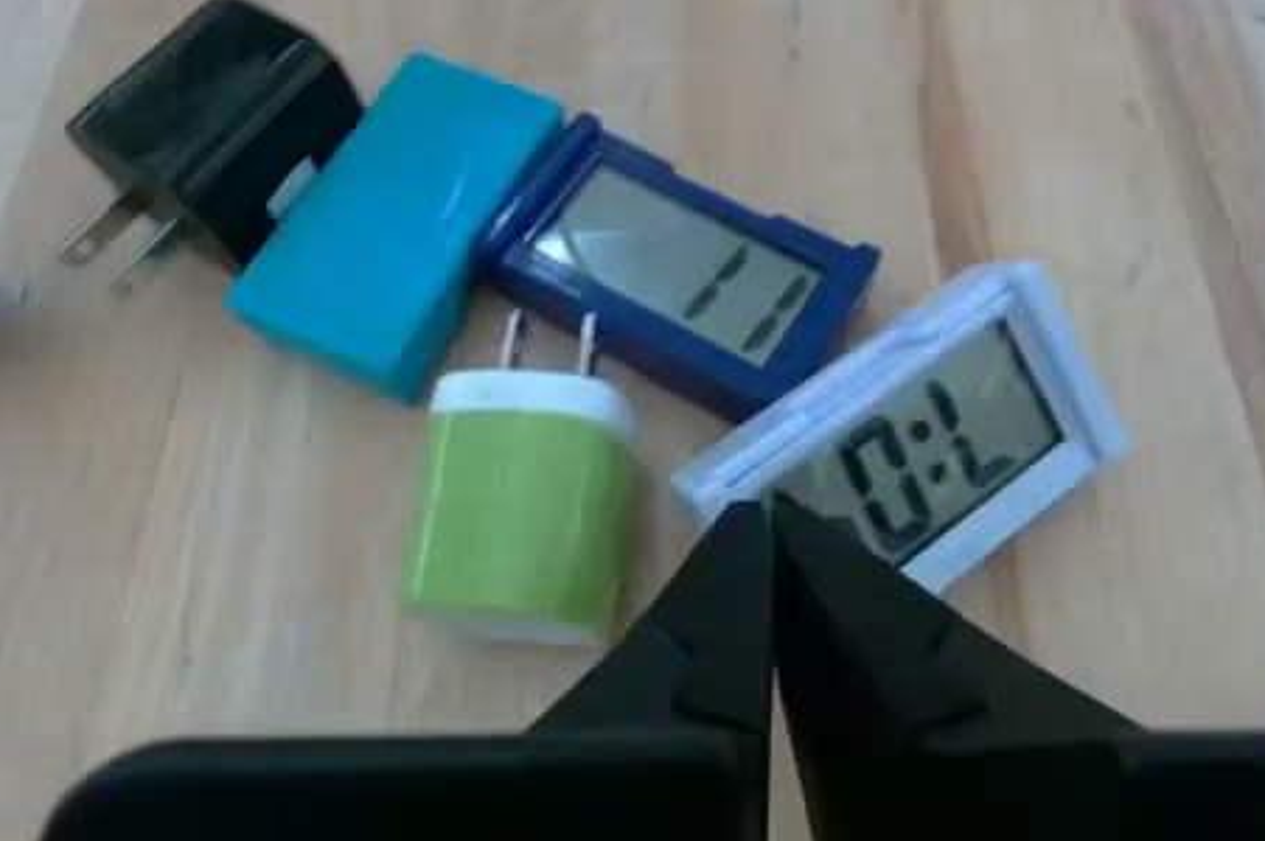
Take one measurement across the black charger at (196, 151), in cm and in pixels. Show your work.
Actual size ≈ 3.5 cm
Opposite edges: (109, 83), (268, 208)
Apparent size = √((268 − 109)² + (208 − 83)²) = 202 px
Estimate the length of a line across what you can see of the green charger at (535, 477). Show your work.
Actual size ≈ 3.0 cm
Opposite edges: (427, 465), (633, 488)
Apparent size = √((633 − 427)² + (488 − 465)²) = 207 px
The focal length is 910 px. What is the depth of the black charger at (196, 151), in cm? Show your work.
Distance = focal length × actual size / apparent size = 910 × 3.5 / 202 = 15.8 cm
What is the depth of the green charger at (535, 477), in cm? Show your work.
Distance = focal length × actual size / apparent size = 910 × 3.0 / 207 = 13.2 cm
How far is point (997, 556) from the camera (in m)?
0.149
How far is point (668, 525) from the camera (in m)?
0.154
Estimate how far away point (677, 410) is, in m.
0.163
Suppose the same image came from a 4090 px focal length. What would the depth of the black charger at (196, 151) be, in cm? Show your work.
Distance = focal length × actual size / apparent size = 4090 × 3.5 / 202 = 70.9 cm
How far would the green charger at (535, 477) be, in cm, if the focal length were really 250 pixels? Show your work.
Distance = focal length × actual size / apparent size = 250 × 3.0 / 207 = 3.6 cm
